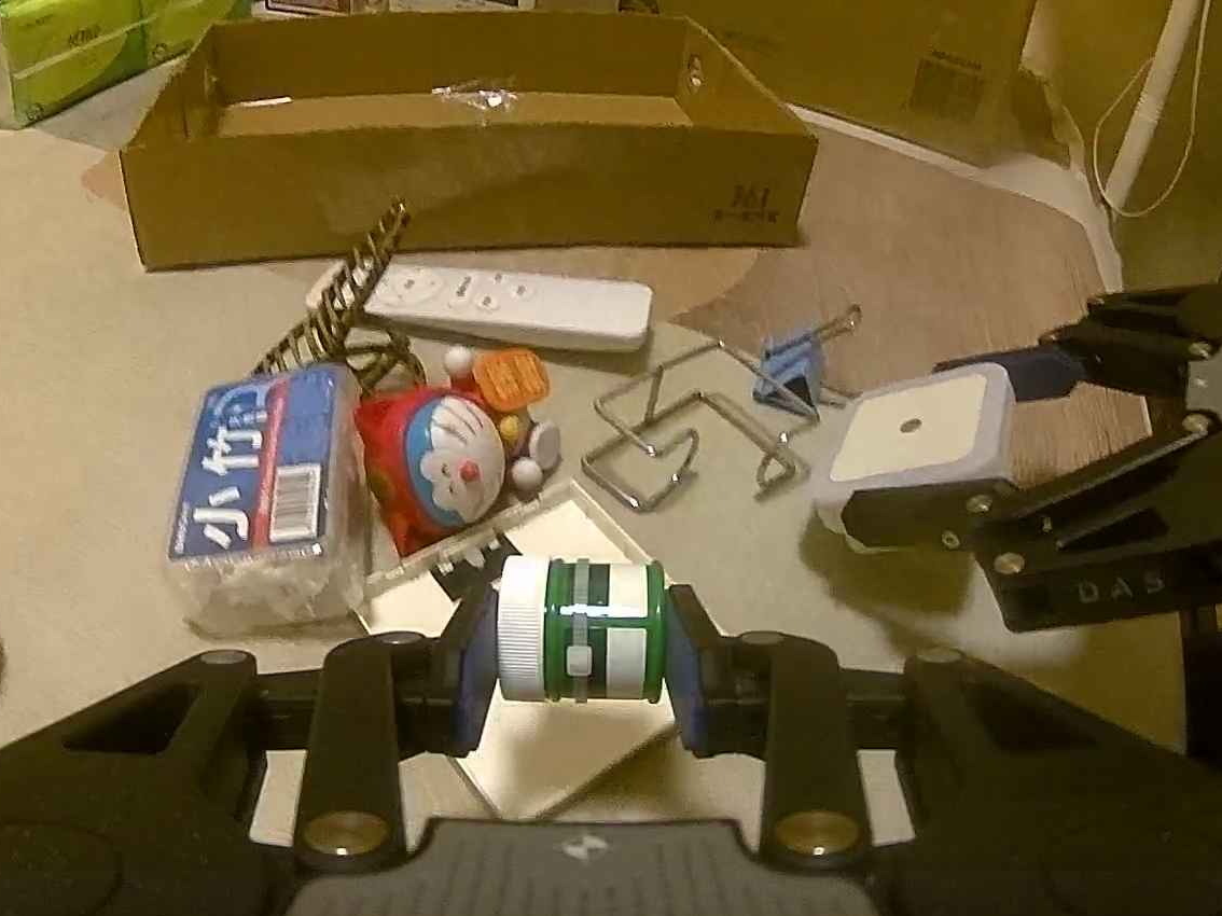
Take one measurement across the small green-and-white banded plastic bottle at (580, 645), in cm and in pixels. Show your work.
Real span ≈ 2.6 cm
Endpoints: (579, 701), (583, 558)
Span in pixels = sqrt((583 - 579)^2 + (701 - 558)^2) = 143 px
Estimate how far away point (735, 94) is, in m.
0.457
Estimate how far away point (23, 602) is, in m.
0.209
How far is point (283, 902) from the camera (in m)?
0.051
